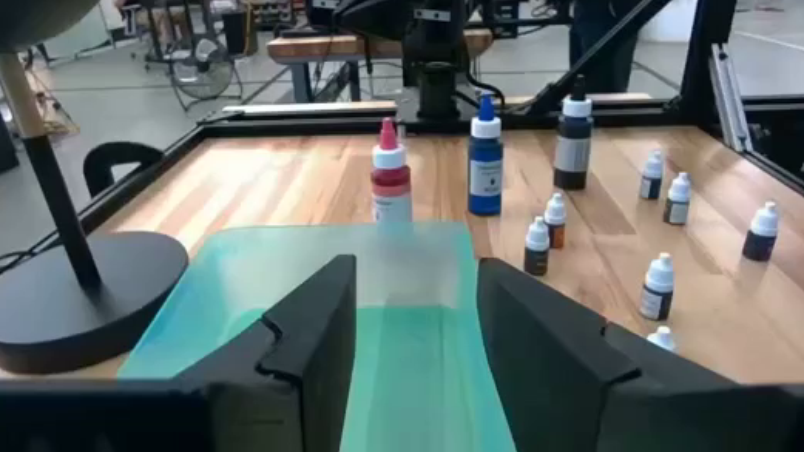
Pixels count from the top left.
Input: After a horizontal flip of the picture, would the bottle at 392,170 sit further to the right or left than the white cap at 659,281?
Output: Right.
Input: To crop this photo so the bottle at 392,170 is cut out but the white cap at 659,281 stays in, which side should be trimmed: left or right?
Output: Left.
